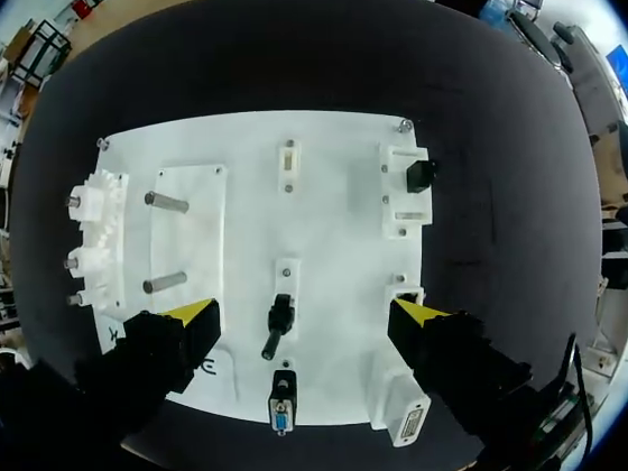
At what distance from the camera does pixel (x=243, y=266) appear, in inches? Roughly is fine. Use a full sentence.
Pixel (x=243, y=266) is at a depth of 6 in.
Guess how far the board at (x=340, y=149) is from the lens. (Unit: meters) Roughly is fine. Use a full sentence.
The board at (x=340, y=149) appears at a camera distance of 0.16 m.
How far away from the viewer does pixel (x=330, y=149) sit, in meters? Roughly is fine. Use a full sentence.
From the lens, pixel (x=330, y=149) is about 0.16 m away.
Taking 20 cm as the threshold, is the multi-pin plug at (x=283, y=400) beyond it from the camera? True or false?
false
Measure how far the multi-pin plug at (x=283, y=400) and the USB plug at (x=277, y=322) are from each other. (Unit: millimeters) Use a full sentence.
The actual distance between the multi-pin plug at (x=283, y=400) and the USB plug at (x=277, y=322) is close to 54 mm.
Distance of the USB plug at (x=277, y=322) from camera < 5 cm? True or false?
false
